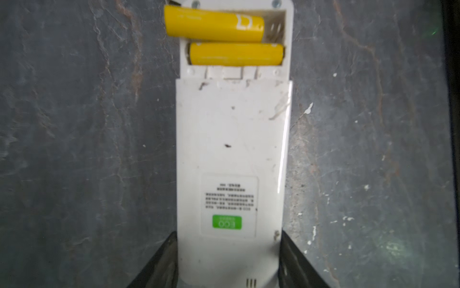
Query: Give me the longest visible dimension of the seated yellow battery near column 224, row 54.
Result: 0.043 m.
